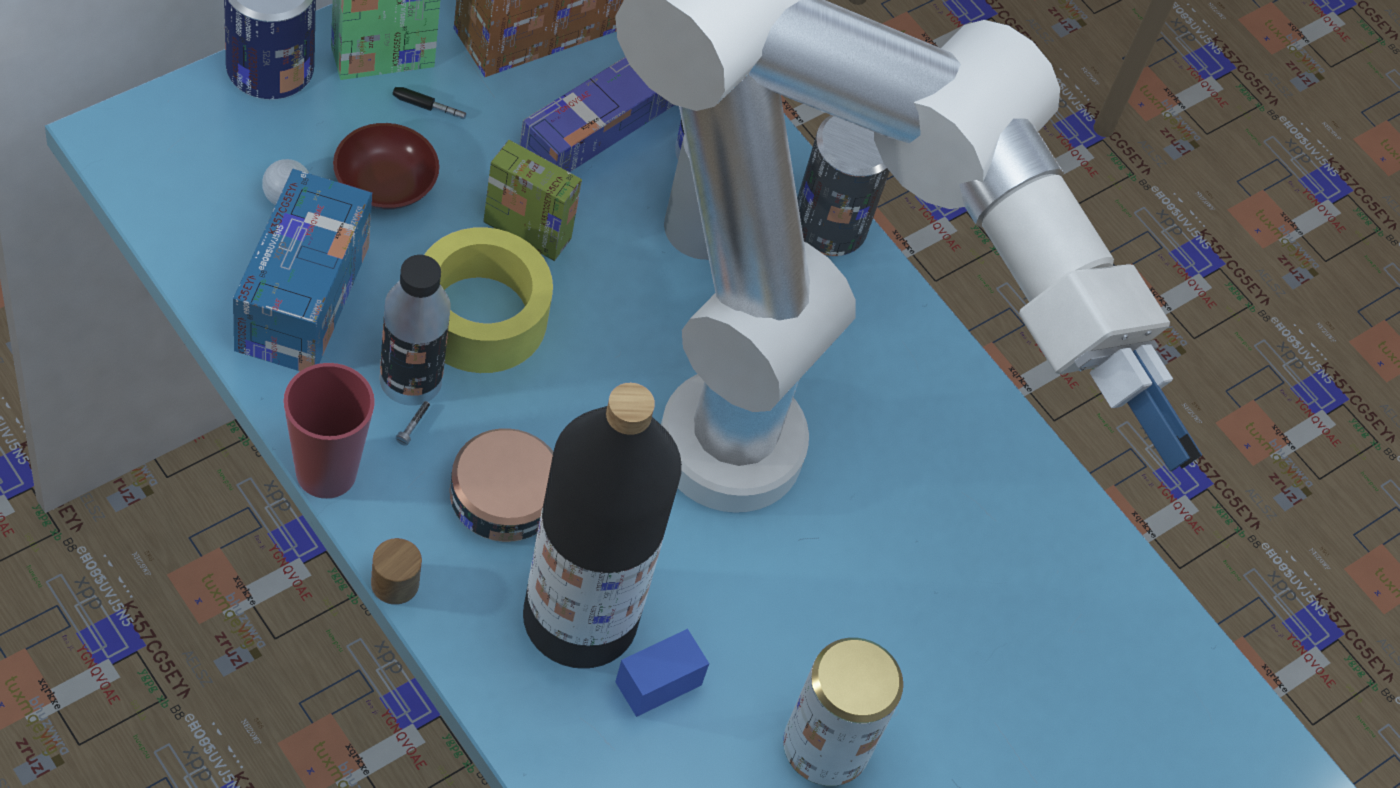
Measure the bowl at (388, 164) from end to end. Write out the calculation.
Actual size ≈ 8.2 cm
Edge pixels: (348, 134), (426, 193)
Size in the image = √((426 − 348)² + (193 − 134)²) = 98 px
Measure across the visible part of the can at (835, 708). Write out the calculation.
Actual size ≈ 6.4 cm
Edge pixels: (801, 691), (883, 732)
Size in the image = √((883 − 801)² + (732 − 691)²) = 92 px
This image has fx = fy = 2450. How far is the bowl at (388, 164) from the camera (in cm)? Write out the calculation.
Distance from the camera = focal length × actual size ÷ size in the image = 2450 × 8.2 ÷ 98 = 205.0 cm
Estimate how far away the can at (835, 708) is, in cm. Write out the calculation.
Distance from the camera = focal length × actual size ÷ size in the image = 2450 × 6.4 ÷ 92 = 170.4 cm
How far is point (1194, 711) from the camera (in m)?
1.892
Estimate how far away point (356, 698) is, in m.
2.694
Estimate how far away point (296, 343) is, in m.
1.899
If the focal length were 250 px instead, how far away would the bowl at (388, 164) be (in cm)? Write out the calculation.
Distance from the camera = focal length × actual size ÷ size in the image = 250 × 8.2 ÷ 98 = 20.9 cm
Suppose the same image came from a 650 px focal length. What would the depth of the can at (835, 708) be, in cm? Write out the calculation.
Distance from the camera = focal length × actual size ÷ size in the image = 650 × 6.4 ÷ 92 = 45.2 cm
